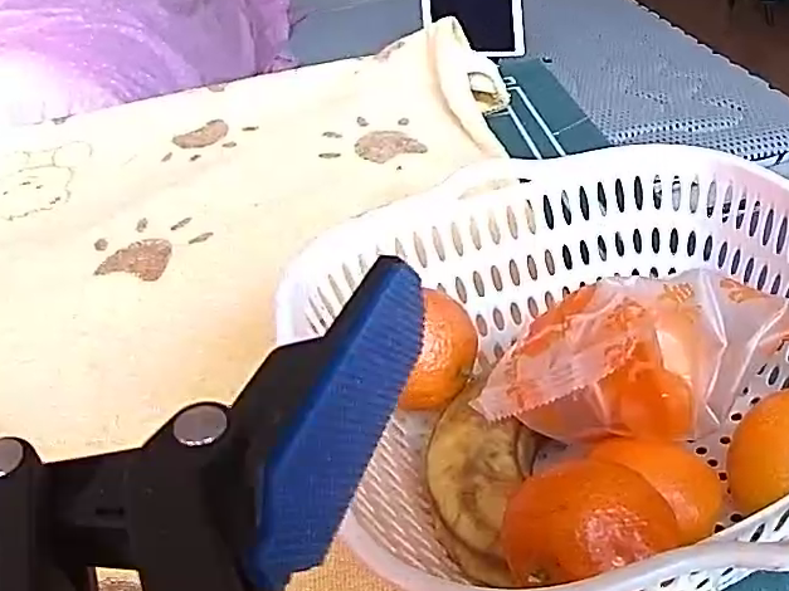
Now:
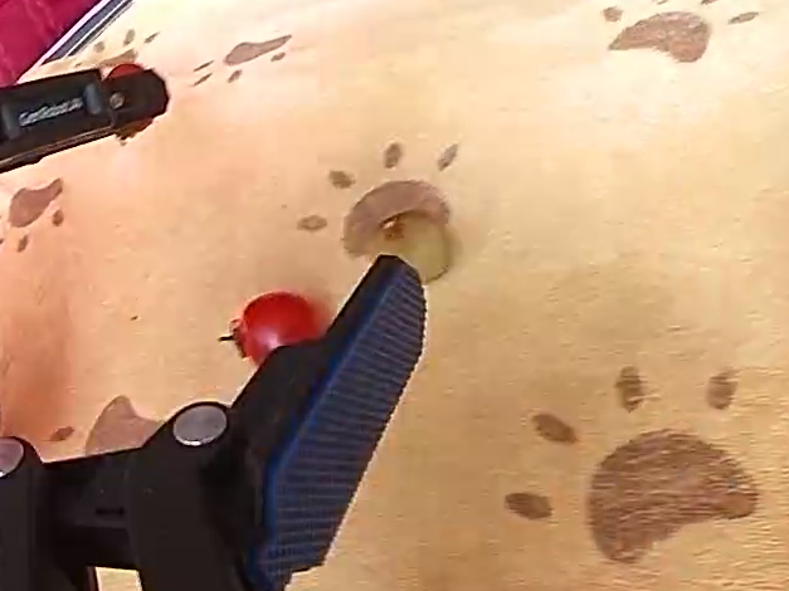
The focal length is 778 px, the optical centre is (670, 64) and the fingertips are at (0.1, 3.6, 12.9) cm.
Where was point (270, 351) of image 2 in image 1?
out of view
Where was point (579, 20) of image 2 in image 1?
[76, 252]
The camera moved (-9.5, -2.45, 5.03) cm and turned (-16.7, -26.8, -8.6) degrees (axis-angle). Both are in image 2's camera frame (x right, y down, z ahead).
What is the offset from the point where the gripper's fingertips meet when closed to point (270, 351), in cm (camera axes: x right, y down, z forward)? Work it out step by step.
Same point in image 1: out of view, so can't triangulate
Depth by eye ≈ 21.5 cm
Right of the camera ≈ -12.9 cm
Down from the camera ≈ 9.3 cm
From the fingertips = (right, down, depth) - fingertips = (-12.9, 9.3, 21.5) - (0.1, 3.6, 12.9) = (-13.0, 5.7, 8.6) cm
If I closed now, would that point be between the fingertips? no
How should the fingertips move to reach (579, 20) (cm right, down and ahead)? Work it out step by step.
Same point in image 1: (76, 252)
Lens distortion: too large to triangulate
Depth by eye ≈ 38.0 cm
Right of the camera = (x - centre x) · depth / focal length = (579 - 670) · 38.0 / 778 = -4.4 cm
Down from the camera = (y - centre y) · depth / focal length = (20 - 64) · 38.0 / 778 = -2.1 cm
From the fingertips = (right, down, depth) - fingertips = (-4.4, -2.1, 38.0) - (0.1, 3.6, 12.9) = (-4.5, -5.7, 25.1) cm
If I closed now, would that point be between the fingertips? no
